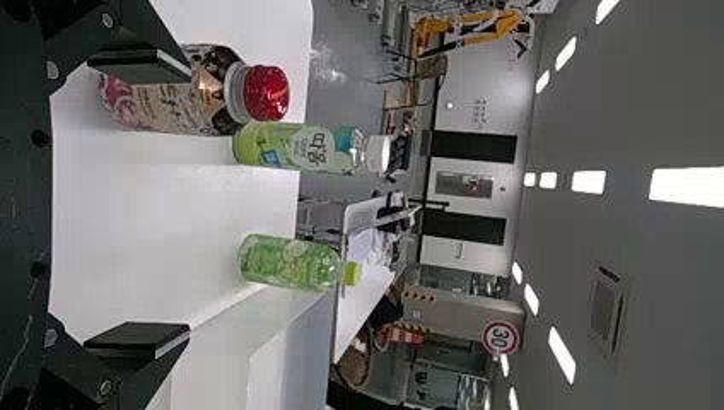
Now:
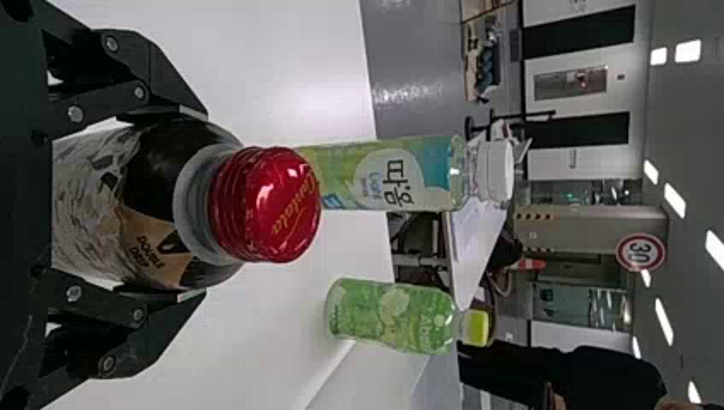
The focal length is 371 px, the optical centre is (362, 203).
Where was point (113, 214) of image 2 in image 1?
[192, 73]
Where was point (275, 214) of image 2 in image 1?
[276, 88]
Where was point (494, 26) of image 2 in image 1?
[410, 120]
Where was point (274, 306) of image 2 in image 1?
[207, 224]
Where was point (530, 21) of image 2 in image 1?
[439, 126]
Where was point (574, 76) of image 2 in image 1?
[468, 179]
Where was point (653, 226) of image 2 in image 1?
[513, 320]
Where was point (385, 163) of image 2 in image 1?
[312, 134]
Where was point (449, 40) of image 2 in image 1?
[372, 120]
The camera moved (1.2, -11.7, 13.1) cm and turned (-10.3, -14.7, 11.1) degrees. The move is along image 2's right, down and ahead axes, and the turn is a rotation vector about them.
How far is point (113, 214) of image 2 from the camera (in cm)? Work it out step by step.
Same point in image 1: (192, 73)
Lens distortion: small
With the camera's turn undone = (192, 73) rotated by (10.3, 14.7, -11.1) degrees = (262, 35)
Parallax in y = 35 - 214 = -179 px
Pixels from centre = 35 - 203 = -168 px
Depth = (focal length * move down - pixels from centre * move ahead) / parallax = (371 * (-11.7) - (-168) * 13.1) / (-179) = (-4340.7 - (-2200.8)) / (-179) = -2139.9 / (-179) = 12.0 cm
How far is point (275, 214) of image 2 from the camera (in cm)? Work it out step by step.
Same point in image 1: (276, 88)
Lens distortion: small
With the camera's turn undone = (276, 88) rotated by (10.3, 14.7, -11.1) degrees = (342, 26)
Parallax in y = 26 - 214 = -188 px
Pixels from centre = 26 - 203 = -177 px
Depth = (focal length * move down - pixels from centre * move ahead) / parallax = (371 * (-11.7) - (-177) * 13.1) / (-188) = (-4340.7 - (-2318.7)) / (-188) = -2022 / (-188) = 10.8 cm
